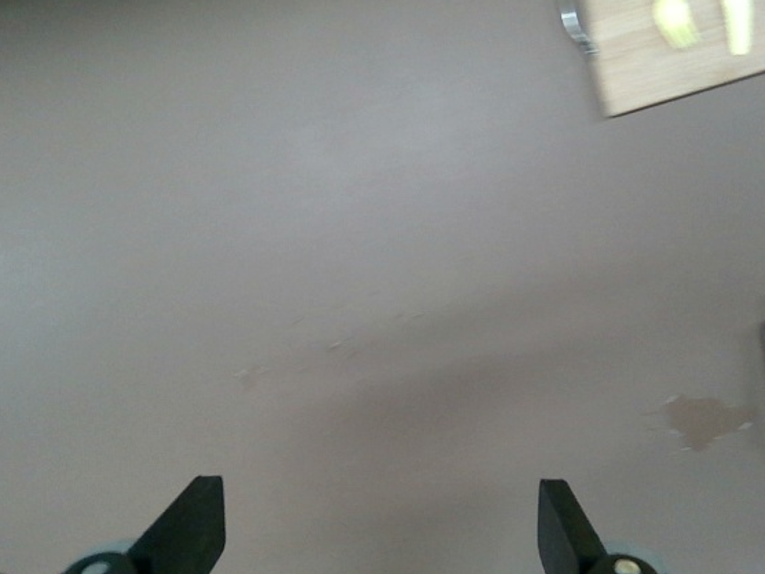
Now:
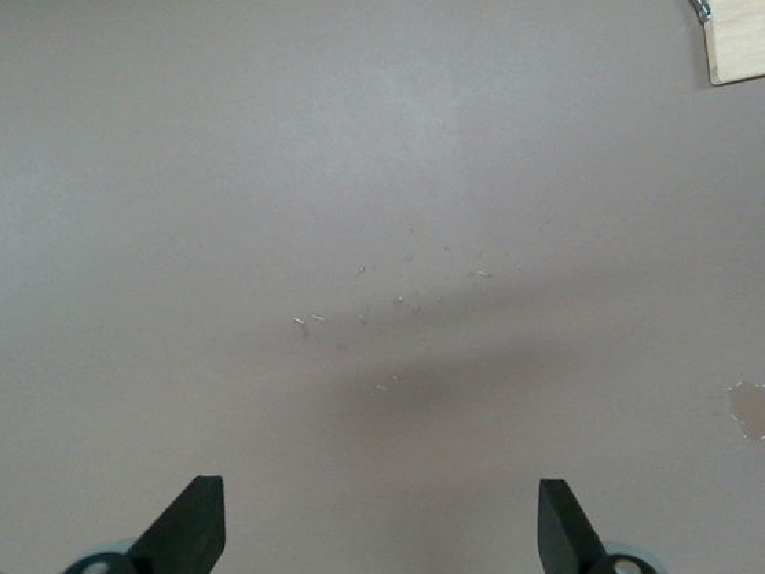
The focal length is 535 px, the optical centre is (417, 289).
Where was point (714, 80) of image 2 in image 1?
[608, 112]
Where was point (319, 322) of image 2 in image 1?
[261, 375]
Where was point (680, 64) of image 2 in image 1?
[575, 100]
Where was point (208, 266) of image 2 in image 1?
[151, 331]
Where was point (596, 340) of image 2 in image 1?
[528, 369]
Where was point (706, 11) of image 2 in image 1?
[592, 50]
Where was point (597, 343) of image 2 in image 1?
[530, 371]
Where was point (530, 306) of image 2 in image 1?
[460, 341]
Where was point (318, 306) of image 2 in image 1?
[258, 360]
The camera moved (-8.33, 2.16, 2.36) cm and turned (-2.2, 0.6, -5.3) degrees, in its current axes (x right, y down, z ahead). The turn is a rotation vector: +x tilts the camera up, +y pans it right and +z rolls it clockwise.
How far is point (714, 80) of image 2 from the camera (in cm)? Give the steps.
In image 1: (608, 112)
Lens distortion: small
Corrected for the turn = (608, 112) rotated by (2.2, -0.6, 5.3) degrees = (621, 108)
Parallax in x = 621 - 714 = -93 px
Pixels from centre = 621 - 417 = 204 px
Depth = (focal length * move right - pixels from centre * move ahead) / parallax = (535 * (-8.33) - 204 * 2.36) / (-93) = (-4456.55 - 481.44) / (-93) = -4937.99 / (-93) = 53.1 cm
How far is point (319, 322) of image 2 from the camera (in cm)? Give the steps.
In image 1: (261, 375)
Lens distortion: small
Corrected for the turn = (261, 375) rotated by (2.2, -0.6, 5.3) degrees = (249, 339)
Parallax in x = 249 - 319 = -70 px
Pixels from centre = 249 - 417 = -168 px
Depth = (focal length * move right - pixels from centre * move ahead) / parallax = (535 * (-8.33) - (-168) * 2.36) / (-70) = (-4456.55 - (-396.48)) / (-70) = -4060.07 / (-70) = 58.0 cm
